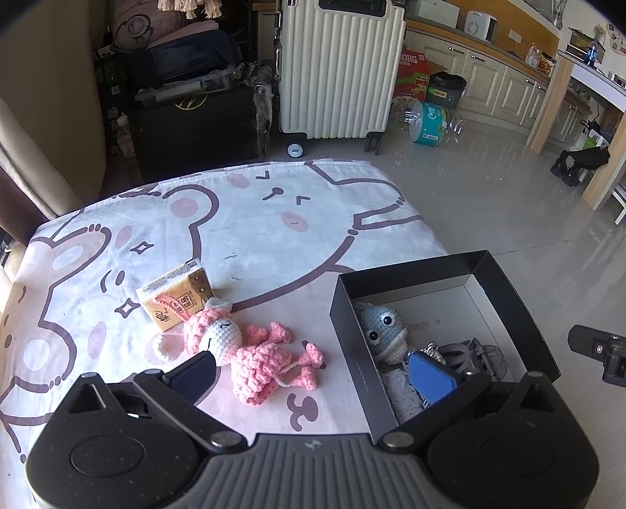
real distance the spot at pixel (430, 127) to the spot at pixel (456, 267) - 859 mm.
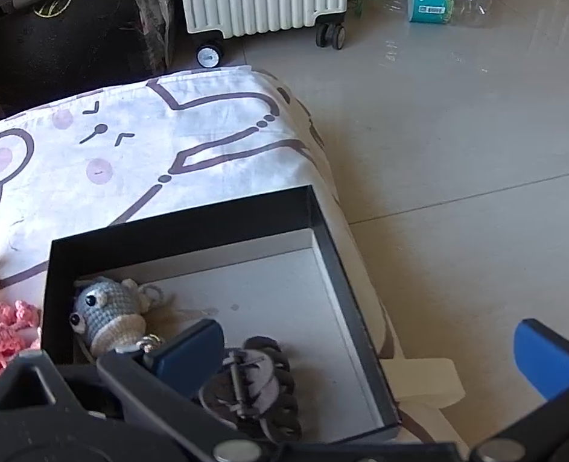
real distance the spot at pixel (530, 131) to the spot at pixel (474, 275) - 359 mm.
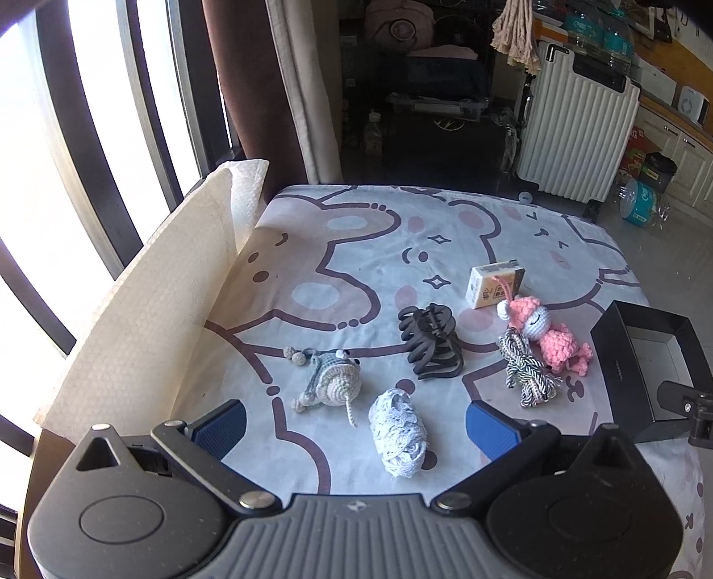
real distance the spot at pixel (144, 456) to the spot at pixel (289, 451) - 254 mm.
